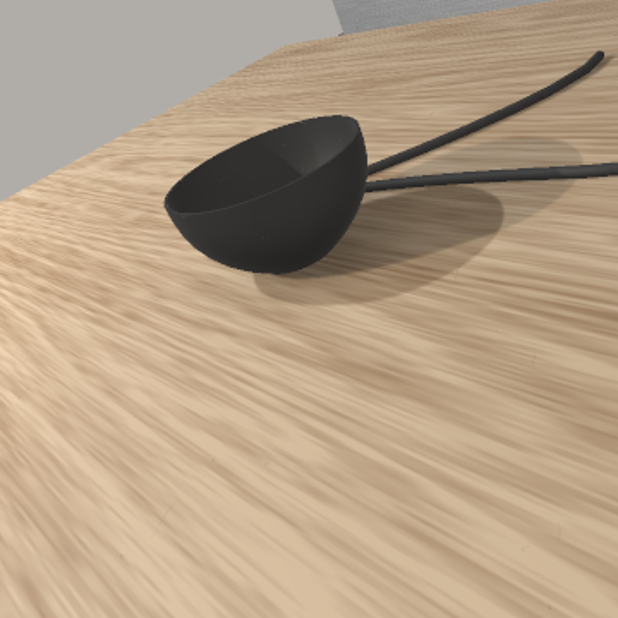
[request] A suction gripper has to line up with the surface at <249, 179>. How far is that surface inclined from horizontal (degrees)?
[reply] 72
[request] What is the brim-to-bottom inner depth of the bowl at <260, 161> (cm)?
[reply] 5
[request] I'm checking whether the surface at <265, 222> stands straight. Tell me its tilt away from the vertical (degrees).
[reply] 8
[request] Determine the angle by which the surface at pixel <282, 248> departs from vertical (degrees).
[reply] 31
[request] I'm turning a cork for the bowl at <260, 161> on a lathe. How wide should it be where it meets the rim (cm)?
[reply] 10
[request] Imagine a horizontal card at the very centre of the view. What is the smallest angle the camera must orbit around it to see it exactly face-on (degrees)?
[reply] 63
